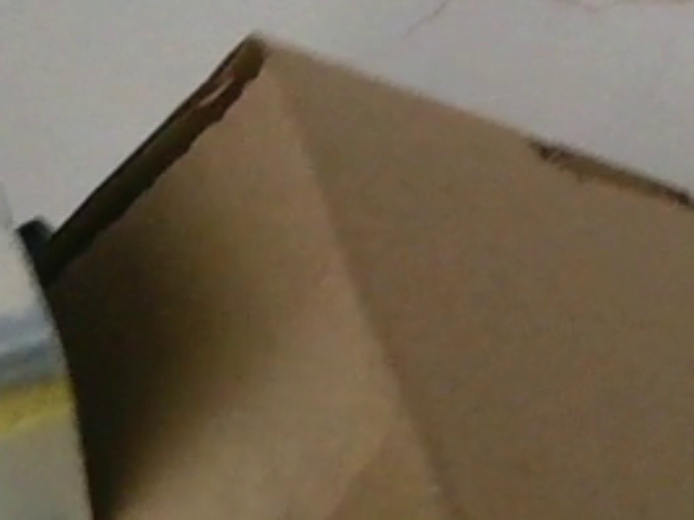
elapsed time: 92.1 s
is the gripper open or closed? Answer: can't tell from this view
Could you estimate how far the point at <66, 487> is from the camera? Use a full sentence. Answer: In this image, the depth of the point at <66, 487> is roughly 4 inches.
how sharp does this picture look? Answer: pretty blurry and grainy
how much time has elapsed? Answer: 92.1 seconds have elapsed.
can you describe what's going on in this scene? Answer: a brown cardboard object that looks like a box fills most of the view, with a crease running down it and a dark gap along its upper left edge. behind it is a plain pale grey-white surface. at the left edge there's part of a pale object with a yellow stripe and a bluish-grey band.
So how far away from us is the paper box at <549, 362> in this picture? Use a full sentence. Answer: The paper box at <549, 362> lies at roughly 4 inches from the camera.
From where this photo was taken, how far away is the point at <331, 357>? Use a full sentence. Answer: The z-distance from the camera to the point at <331, 357> is 4 inches.
